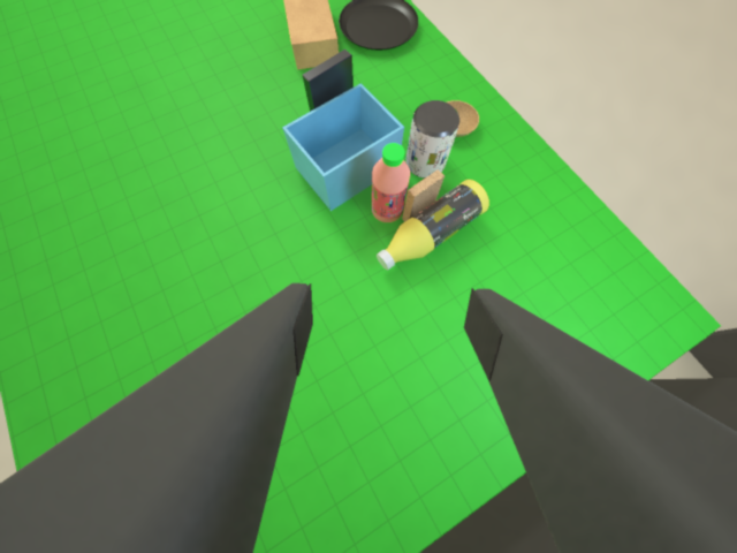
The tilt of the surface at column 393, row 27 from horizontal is 0 degrees.
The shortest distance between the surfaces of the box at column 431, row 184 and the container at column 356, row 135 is 3 inches.
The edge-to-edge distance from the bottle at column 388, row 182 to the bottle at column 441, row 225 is 1 inch.
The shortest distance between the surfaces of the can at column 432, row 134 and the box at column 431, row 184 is 2 inches.
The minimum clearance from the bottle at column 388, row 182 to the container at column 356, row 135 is 1 inch.
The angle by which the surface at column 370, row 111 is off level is 90 degrees.
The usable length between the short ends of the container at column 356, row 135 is 6 inches.
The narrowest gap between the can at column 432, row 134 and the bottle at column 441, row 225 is 2 inches.
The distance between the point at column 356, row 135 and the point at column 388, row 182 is 9 inches.
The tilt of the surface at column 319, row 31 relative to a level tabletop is 0 degrees.
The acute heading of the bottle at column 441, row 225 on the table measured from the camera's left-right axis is 37 degrees.
